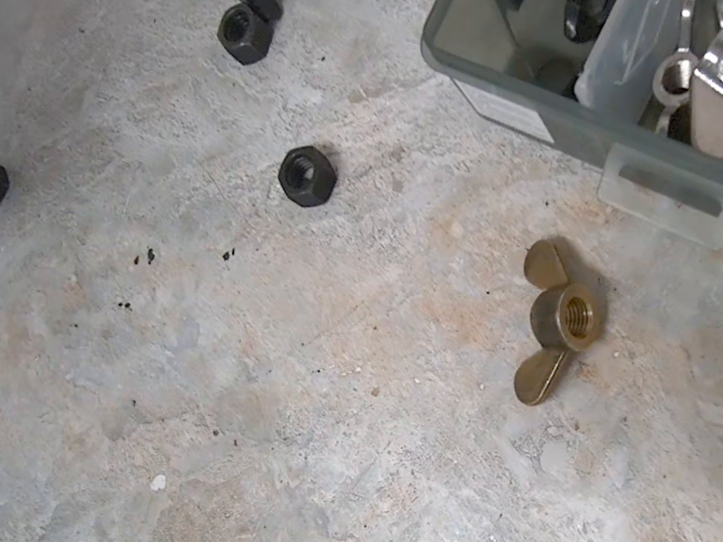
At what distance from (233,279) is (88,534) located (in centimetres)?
13.8

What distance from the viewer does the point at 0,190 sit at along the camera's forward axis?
0.421 m

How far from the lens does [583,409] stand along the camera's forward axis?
217 mm

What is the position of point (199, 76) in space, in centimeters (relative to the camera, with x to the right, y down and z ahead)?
(-7.4, -8.6, 36.4)

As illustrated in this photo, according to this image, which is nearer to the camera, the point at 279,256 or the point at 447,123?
the point at 447,123

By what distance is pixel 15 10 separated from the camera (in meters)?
0.455

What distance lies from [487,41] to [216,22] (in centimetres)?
16.9

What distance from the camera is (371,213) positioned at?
0.289 metres

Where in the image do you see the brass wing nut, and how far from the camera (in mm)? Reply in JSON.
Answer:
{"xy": [557, 321], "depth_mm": 208}

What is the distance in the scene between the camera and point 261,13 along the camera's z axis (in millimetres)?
340

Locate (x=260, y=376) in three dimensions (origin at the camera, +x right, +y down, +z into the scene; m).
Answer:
(-0.043, 0.046, 0.300)

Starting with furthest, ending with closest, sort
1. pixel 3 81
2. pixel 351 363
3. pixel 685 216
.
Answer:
pixel 3 81, pixel 351 363, pixel 685 216

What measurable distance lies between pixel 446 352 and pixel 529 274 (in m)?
0.045

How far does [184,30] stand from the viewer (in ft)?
1.235

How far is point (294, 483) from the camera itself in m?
0.276

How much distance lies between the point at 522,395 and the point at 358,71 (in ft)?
0.530

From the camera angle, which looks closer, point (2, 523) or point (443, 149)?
point (443, 149)

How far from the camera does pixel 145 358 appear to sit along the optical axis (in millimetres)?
339
